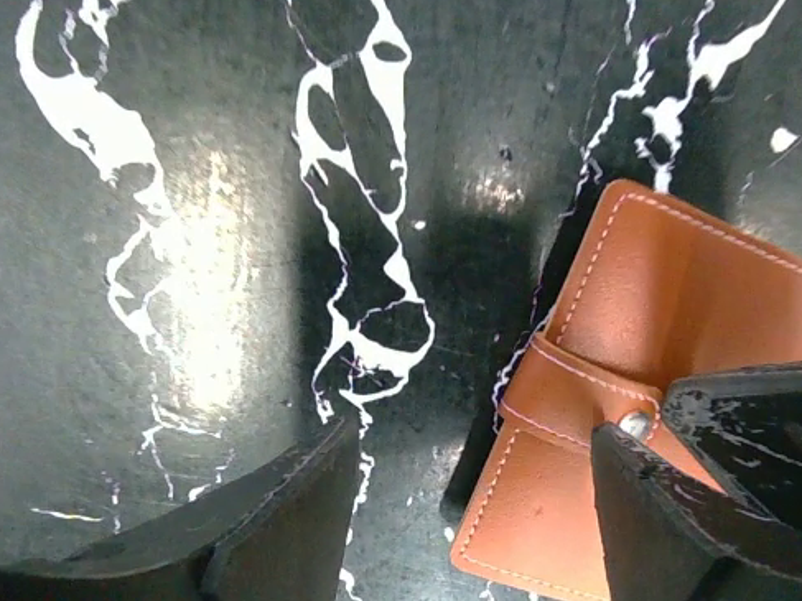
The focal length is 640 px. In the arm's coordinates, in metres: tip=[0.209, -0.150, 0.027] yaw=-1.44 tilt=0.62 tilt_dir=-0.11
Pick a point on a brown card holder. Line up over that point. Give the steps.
Brown card holder: pixel (672, 297)
Spot straight below the gripper: (460, 410)
Error right in the image ≈ 0.047 m
Error up in the image ≈ 0.031 m
Image right, in the arm's axes = (cos(yaw), sin(yaw)) = (cos(-1.44), sin(-1.44)) = (0.130, -0.991)
Image up, in the arm's axes = (-sin(yaw), cos(yaw)) = (0.991, 0.130)
Move = error right × image right + error up × image up = 0.047 × (0.130, -0.991) + 0.031 × (0.991, 0.130) = (0.037, -0.043) m
Target = tip + move = (0.209, -0.150) + (0.037, -0.043) = (0.246, -0.193) m
Length of the move = √(0.037² + (-0.043)²) = 0.057 m
Lined up to begin with (within 0.02 m)? 0.057 ≥ 0.02, so no
